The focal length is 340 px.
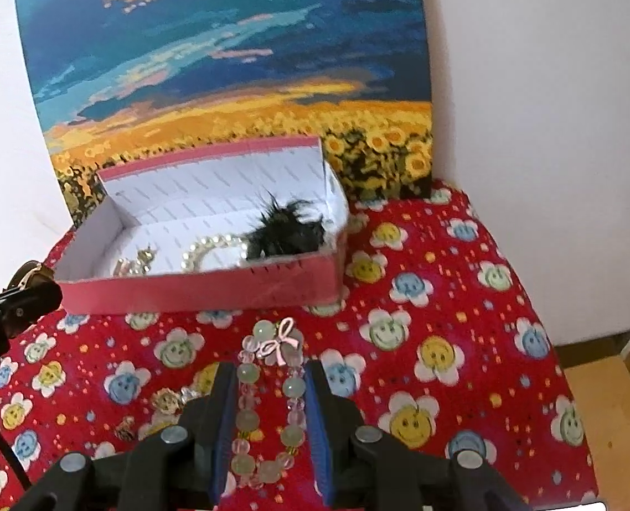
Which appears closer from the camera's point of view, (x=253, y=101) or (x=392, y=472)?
(x=392, y=472)

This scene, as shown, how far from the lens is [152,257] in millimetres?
336

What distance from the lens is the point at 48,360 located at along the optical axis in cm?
23.3

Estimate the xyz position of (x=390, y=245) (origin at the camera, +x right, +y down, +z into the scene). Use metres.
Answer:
(0.074, -0.010, 0.328)

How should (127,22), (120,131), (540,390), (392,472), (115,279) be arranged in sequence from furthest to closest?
(120,131) > (127,22) > (115,279) > (540,390) > (392,472)

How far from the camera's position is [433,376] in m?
0.21

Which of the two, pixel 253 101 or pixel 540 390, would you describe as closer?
pixel 540 390

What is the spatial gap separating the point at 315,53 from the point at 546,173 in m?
0.38

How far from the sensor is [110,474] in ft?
0.18

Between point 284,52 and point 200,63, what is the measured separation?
92 millimetres

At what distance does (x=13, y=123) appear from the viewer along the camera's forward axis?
351 mm

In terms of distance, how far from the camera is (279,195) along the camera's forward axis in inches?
15.40

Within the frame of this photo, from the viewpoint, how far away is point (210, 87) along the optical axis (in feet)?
1.08

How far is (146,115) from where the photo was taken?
1.112 ft

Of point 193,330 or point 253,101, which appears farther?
point 253,101

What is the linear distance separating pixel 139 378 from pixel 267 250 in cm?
14.8

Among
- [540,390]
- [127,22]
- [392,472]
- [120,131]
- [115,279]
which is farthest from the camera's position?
[120,131]

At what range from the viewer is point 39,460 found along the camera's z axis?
15.6cm

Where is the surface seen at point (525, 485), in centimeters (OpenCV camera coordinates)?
(13.5, 13.2, 14.1)

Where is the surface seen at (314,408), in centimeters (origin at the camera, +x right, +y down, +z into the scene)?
(0.1, 4.2, 8.7)

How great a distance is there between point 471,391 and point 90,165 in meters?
0.48

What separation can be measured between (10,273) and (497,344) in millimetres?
875

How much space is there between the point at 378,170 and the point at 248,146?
150 mm
